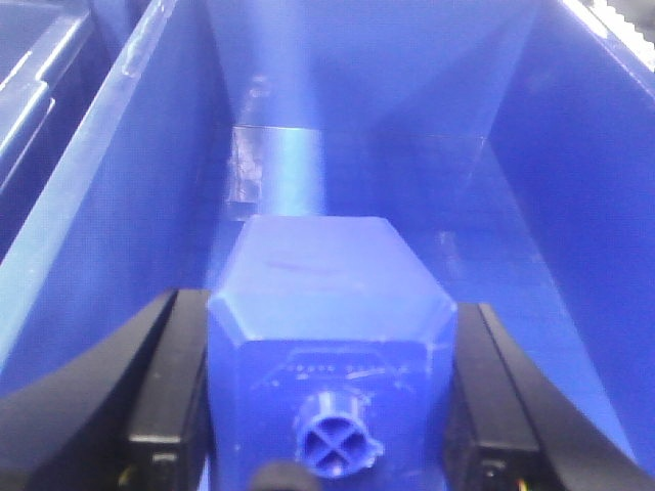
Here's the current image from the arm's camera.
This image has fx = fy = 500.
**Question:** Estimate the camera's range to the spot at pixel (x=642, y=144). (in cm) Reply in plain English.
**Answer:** From where the picture was taken, the spot at pixel (x=642, y=144) is about 32.7 centimeters away.

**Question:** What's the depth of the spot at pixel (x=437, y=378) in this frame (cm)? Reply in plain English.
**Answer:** The depth of the spot at pixel (x=437, y=378) is 8.3 centimeters.

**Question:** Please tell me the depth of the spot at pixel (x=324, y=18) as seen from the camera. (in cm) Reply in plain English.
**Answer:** The depth of the spot at pixel (x=324, y=18) is 48.2 centimeters.

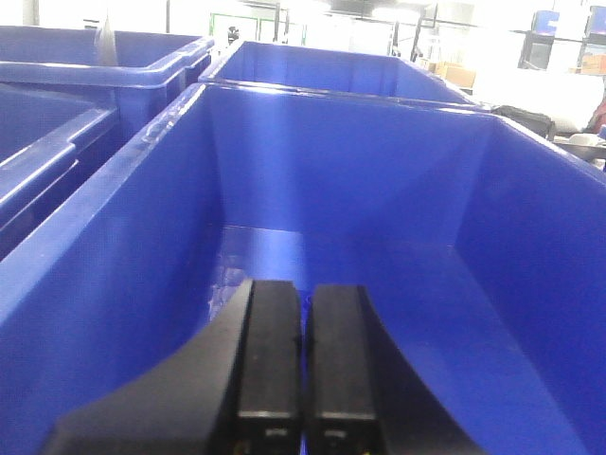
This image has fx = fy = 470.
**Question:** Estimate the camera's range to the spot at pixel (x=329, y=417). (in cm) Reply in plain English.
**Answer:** From where the picture was taken, the spot at pixel (x=329, y=417) is about 7.1 centimeters away.

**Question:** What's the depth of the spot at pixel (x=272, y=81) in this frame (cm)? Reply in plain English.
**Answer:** The depth of the spot at pixel (x=272, y=81) is 92.0 centimeters.

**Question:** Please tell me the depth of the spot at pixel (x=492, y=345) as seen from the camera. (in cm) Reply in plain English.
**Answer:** The depth of the spot at pixel (x=492, y=345) is 41.1 centimeters.

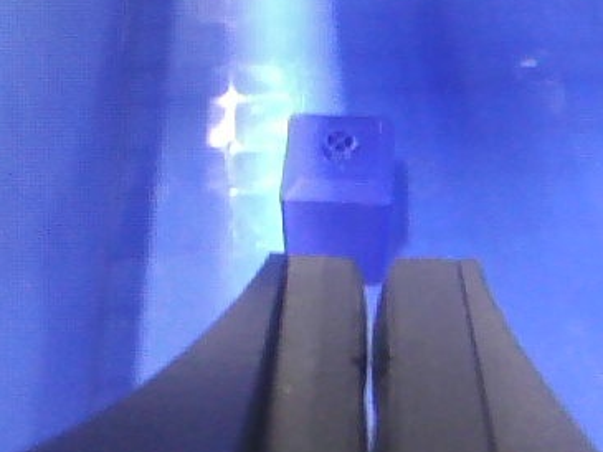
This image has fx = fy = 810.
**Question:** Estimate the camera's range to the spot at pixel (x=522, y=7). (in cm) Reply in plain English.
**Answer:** From where the picture was taken, the spot at pixel (x=522, y=7) is about 47.5 centimeters away.

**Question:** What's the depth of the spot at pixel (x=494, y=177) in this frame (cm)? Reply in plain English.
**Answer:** The depth of the spot at pixel (x=494, y=177) is 40.9 centimeters.

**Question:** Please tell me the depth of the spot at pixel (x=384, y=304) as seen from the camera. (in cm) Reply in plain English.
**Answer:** The depth of the spot at pixel (x=384, y=304) is 10.8 centimeters.

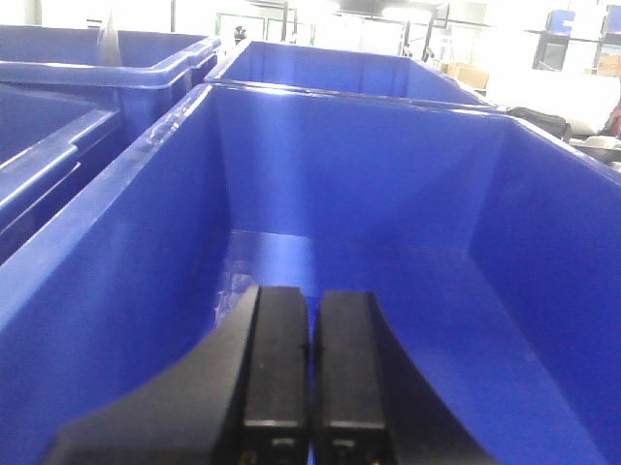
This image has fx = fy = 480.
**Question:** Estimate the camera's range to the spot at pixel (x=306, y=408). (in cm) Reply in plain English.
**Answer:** From where the picture was taken, the spot at pixel (x=306, y=408) is about 8.0 centimeters away.

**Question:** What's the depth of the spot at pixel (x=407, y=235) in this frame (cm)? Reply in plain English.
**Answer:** The depth of the spot at pixel (x=407, y=235) is 56.3 centimeters.

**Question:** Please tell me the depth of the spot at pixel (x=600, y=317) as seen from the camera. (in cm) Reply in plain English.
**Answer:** The depth of the spot at pixel (x=600, y=317) is 34.1 centimeters.

